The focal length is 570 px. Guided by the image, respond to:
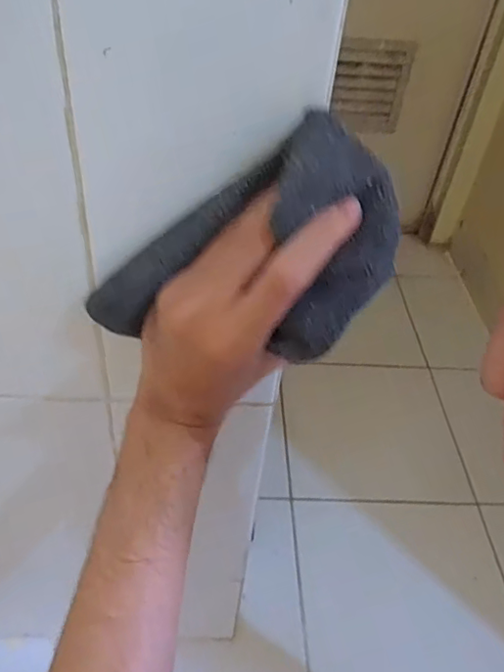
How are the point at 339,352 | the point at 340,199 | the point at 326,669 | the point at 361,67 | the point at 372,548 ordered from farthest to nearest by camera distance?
the point at 361,67 → the point at 339,352 → the point at 372,548 → the point at 326,669 → the point at 340,199

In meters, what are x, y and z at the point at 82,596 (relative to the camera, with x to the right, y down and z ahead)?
(-0.087, 0.133, 0.284)

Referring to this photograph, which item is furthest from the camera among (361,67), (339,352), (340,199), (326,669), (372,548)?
(361,67)

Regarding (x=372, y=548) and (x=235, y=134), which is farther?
(x=372, y=548)

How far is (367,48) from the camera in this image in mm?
1170

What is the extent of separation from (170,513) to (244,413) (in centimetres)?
54.2

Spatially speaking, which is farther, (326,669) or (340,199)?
(326,669)

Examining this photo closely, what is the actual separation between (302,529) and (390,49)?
933mm

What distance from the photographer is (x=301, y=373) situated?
1.05m

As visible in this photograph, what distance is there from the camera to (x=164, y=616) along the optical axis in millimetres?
283

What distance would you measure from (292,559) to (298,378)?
35.2 cm

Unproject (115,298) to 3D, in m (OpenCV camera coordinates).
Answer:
(-0.072, -0.020, 0.299)

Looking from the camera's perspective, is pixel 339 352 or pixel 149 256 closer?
pixel 149 256

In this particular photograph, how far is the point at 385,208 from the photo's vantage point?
258 millimetres

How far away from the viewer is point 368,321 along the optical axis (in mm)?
1006

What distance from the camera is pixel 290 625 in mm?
737

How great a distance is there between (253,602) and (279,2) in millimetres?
722

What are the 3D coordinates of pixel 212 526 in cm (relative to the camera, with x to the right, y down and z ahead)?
(-5.4, 26.2, 77.2)

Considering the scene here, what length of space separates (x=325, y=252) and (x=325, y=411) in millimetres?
818

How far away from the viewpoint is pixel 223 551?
0.77m

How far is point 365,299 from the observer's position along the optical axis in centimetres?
26.3

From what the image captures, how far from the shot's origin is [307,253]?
0.24 m

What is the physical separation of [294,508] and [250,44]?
0.73 meters
